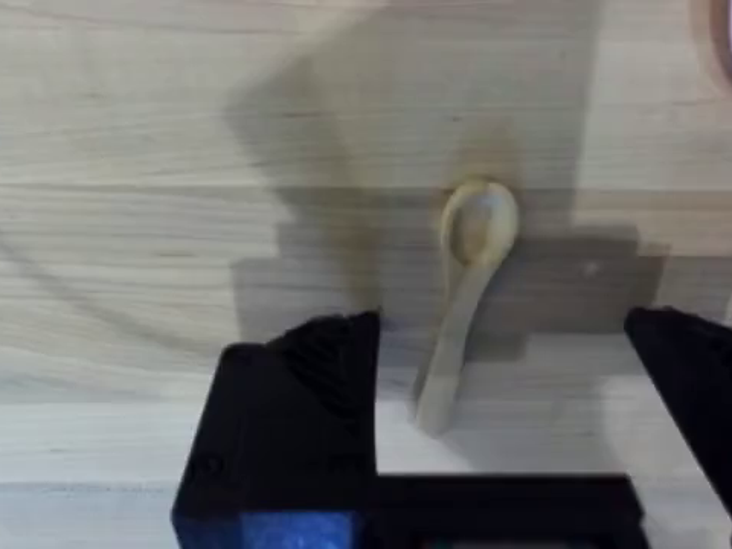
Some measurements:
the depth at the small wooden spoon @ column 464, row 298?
~19.5 cm.

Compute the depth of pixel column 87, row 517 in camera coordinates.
~24.9 cm.

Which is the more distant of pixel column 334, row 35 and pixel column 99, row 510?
Pixel column 99, row 510.

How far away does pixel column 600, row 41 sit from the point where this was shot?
~15.6 cm.

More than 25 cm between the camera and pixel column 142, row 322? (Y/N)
N.

